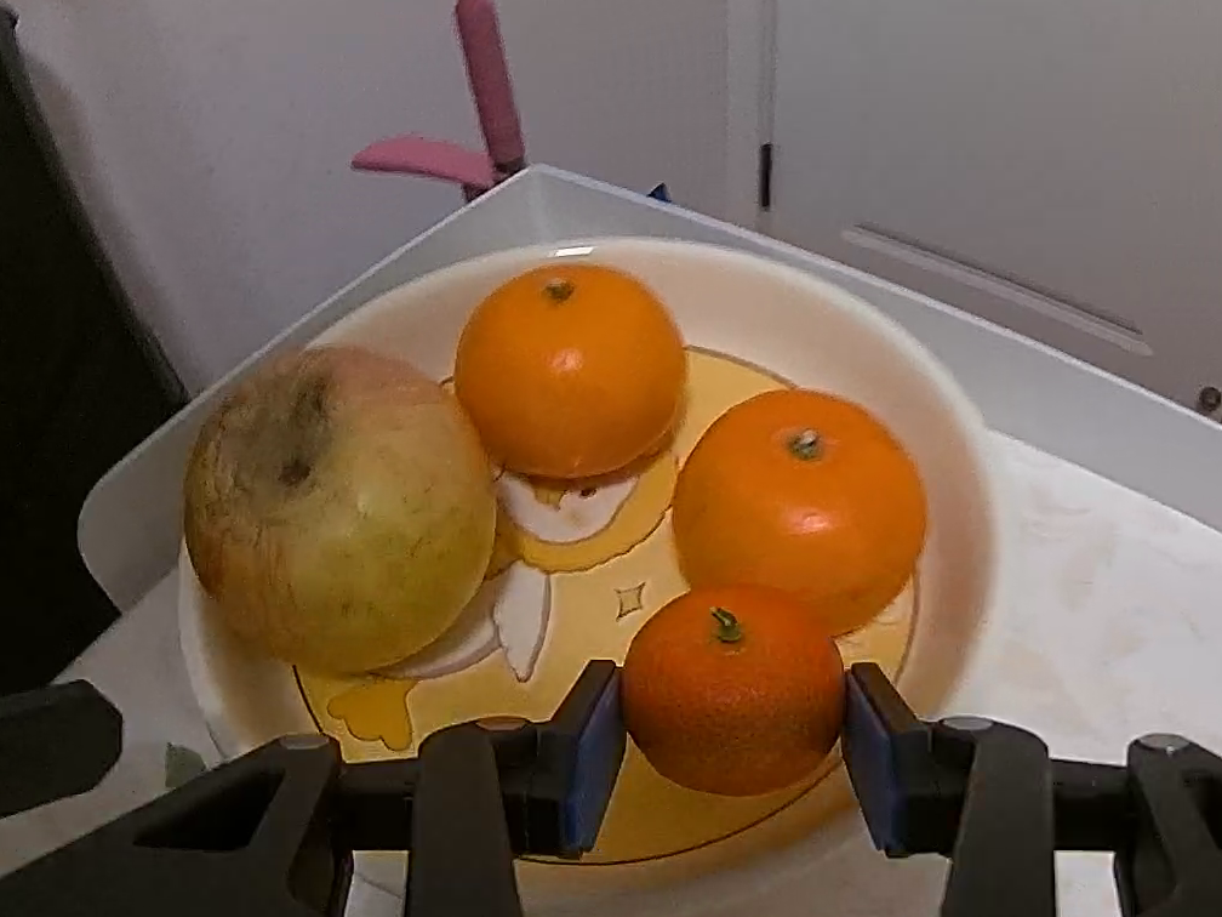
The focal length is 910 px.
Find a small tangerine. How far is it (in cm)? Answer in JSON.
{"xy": [734, 689], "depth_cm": 12.2}
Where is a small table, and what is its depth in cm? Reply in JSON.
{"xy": [1140, 574], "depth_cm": 22.2}
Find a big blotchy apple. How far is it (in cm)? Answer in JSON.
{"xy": [340, 513], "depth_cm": 15.9}
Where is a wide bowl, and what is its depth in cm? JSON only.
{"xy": [958, 453], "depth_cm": 21.4}
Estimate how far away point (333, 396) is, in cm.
16.9
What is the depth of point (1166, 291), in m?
1.047
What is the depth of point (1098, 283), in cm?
110.2
